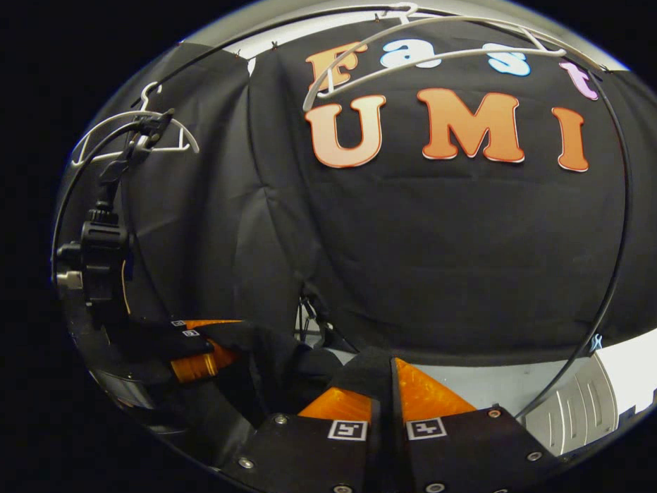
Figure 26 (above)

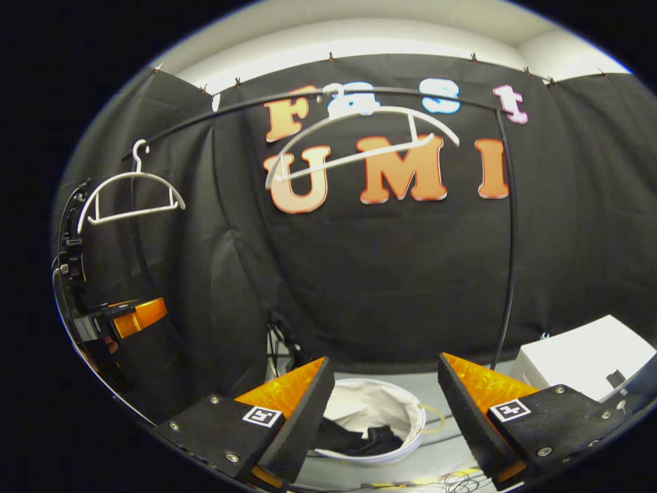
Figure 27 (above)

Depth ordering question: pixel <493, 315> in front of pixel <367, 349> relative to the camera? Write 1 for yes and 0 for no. 1
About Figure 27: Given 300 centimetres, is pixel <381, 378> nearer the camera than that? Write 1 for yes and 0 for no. 1
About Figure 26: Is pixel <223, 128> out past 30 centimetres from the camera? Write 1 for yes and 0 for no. 1
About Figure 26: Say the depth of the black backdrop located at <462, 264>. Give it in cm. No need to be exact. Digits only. 74
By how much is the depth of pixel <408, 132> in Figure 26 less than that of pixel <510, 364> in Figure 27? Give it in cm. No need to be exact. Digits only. 19
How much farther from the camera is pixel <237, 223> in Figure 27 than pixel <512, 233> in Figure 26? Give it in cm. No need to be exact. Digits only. 47
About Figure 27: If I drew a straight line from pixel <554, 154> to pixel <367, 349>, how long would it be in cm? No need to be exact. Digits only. 164
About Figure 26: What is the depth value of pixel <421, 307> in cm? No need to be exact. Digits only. 90
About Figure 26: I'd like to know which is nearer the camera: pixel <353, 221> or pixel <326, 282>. pixel <353, 221>
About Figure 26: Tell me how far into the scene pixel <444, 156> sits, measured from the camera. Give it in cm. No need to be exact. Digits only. 66
